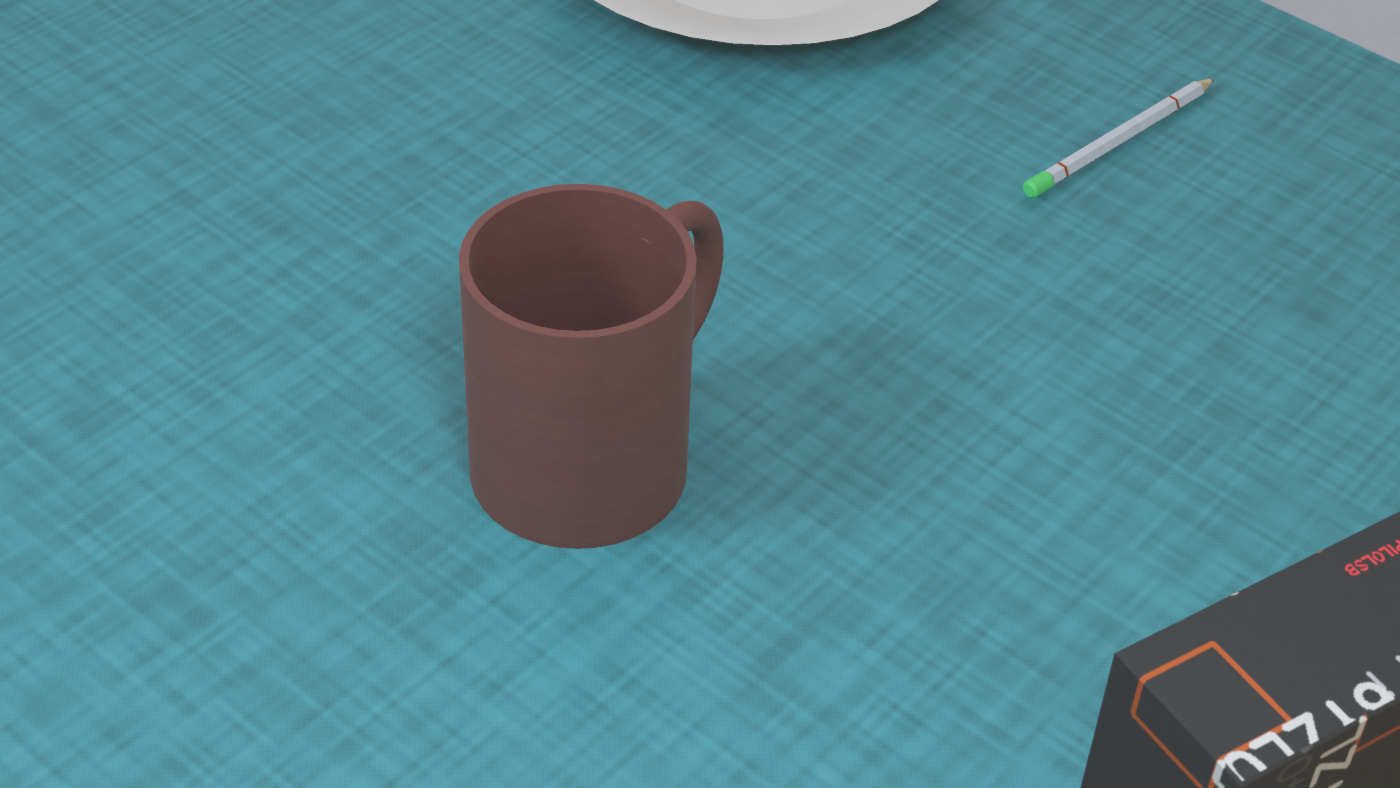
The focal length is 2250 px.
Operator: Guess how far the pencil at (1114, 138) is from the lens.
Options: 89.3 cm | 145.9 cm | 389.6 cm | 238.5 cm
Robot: 89.3 cm
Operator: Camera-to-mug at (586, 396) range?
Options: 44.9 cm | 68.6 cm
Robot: 68.6 cm
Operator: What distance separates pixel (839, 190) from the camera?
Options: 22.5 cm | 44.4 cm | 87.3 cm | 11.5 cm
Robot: 87.3 cm
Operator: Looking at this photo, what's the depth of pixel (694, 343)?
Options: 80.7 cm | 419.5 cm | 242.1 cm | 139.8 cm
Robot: 80.7 cm
